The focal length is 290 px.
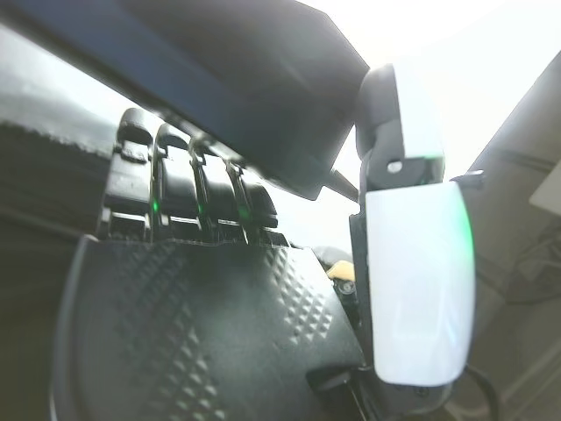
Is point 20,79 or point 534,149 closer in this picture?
point 20,79

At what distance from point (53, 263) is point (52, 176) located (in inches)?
6.29

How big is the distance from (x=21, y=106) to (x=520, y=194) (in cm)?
243.1

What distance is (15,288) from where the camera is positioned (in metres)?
0.442

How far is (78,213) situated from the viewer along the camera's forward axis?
1.762ft

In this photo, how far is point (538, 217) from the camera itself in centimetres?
180.6

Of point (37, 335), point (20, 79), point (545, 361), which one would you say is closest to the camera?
point (20, 79)

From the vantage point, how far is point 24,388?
0.398 m

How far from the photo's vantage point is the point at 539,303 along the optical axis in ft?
5.703

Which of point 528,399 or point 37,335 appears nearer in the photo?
point 37,335

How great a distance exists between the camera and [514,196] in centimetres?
192.6

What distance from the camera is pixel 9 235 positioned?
1.475 feet

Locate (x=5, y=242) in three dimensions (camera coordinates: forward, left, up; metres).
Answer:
(0.444, 0.448, -0.017)

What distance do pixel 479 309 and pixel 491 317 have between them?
8.6cm

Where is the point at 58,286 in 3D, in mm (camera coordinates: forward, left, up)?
(493, 399, -95)

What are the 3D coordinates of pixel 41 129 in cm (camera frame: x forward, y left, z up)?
(34.3, 30.1, 12.4)

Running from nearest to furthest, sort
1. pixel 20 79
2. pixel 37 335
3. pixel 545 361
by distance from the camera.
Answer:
pixel 20 79
pixel 37 335
pixel 545 361

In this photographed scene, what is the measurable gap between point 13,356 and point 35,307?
0.257 feet

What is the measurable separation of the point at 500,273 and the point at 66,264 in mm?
2307

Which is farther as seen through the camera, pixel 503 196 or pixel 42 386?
pixel 503 196

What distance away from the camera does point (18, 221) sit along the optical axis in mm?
463

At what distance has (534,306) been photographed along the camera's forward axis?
1.754 meters

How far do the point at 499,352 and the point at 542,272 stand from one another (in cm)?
57.3
